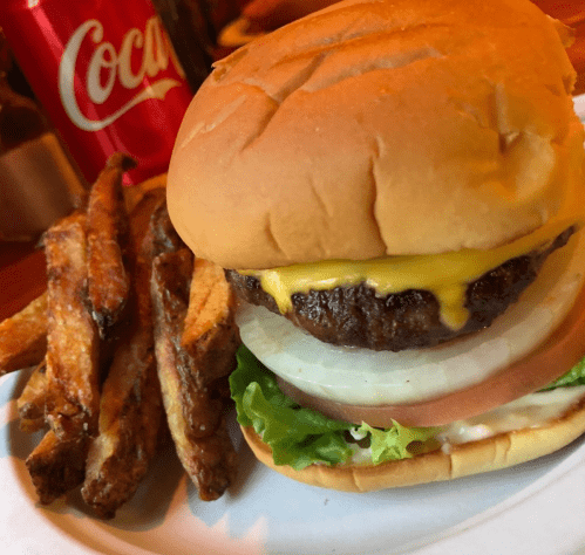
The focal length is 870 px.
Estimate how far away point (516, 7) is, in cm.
24.1
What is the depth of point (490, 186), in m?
0.217
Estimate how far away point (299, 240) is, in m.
0.231
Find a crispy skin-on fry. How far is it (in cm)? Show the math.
Location: (128, 394)
Opposite edges: (111, 515), (151, 201)
Span in the image = sqrt((151 - 111)^2 + (515 - 201)^2) = 317 px
True span: about 10.3 cm
Depth = focal length * true span / span in the image = 870 * 10.3 / 317 = 28.3 cm
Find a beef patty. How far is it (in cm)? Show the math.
Location: (400, 307)
Opposite edges: (240, 297), (564, 244)
Span in the image = sqrt((564 - 240)^2 + (297 - 244)^2) = 328 px
True span: about 8.9 cm
Depth = focal length * true span / span in the image = 870 * 8.9 / 328 = 23.6 cm
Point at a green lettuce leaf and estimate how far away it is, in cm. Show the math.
Location: (305, 425)
Opposite edges: (232, 395), (410, 456)
Span in the image = sqrt((410 - 232)^2 + (456 - 395)^2) = 188 px
True span: about 5.6 cm
Depth = focal length * true span / span in the image = 870 * 5.6 / 188 = 25.9 cm
